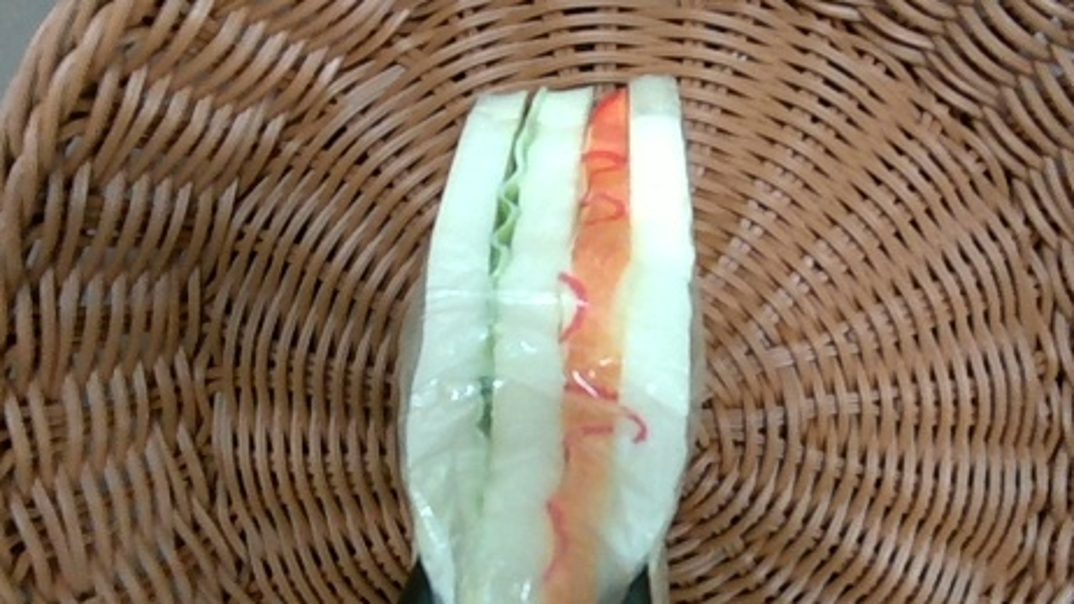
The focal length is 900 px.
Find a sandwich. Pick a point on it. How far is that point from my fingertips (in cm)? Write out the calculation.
Where the fingertips would meet: pixel (536, 595), depth ≈ 16.3 cm
Sandwich: pixel (549, 368), depth ≈ 15.1 cm
Ahead = object depth - fingertip depth = 15.1 - 16.3 = -1.2 cm
Right of the fingertips ≈ 0.3 cm
Down from the fingertips ≈ -4.2 cm
Distance = √(ahead² + right² + down²) = √((-1.2)² + 0.3² + (-4.2)²) = 4.4 cm
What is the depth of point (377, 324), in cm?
22.7
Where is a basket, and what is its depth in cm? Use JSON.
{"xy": [968, 203], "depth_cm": 22.1}
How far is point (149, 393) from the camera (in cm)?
22.1
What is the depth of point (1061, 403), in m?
0.22
